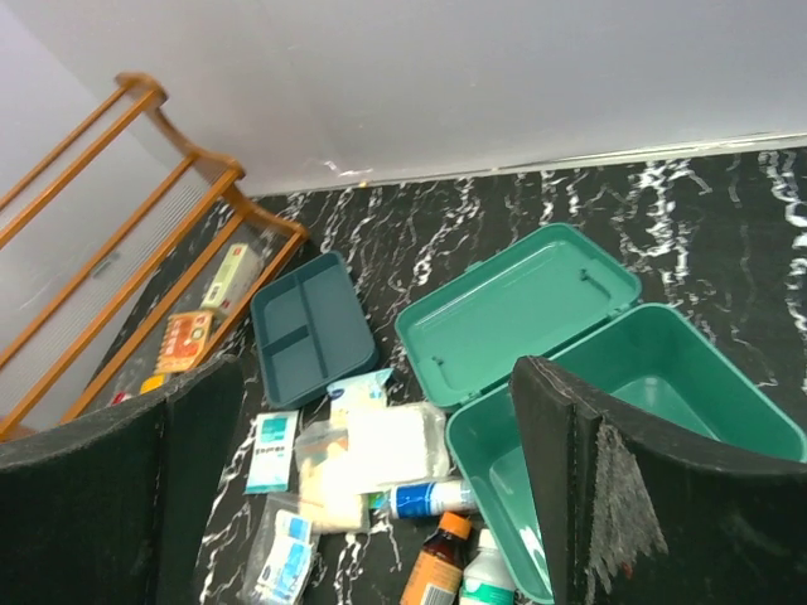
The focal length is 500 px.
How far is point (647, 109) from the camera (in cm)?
62.4
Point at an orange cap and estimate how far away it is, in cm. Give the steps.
Pixel: (452, 523)
Edge pixels: (441, 518), (470, 531)
Span in the image = √((470 - 441)² + (531 - 518)²) = 32 px
Real span ≈ 2.9 cm
Depth = focal length · real span / span in the image = 500 · 2.9 / 32 = 45.3 cm
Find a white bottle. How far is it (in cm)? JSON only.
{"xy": [488, 585], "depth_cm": 41.3}
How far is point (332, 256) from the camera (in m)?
0.75
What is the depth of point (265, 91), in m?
0.78
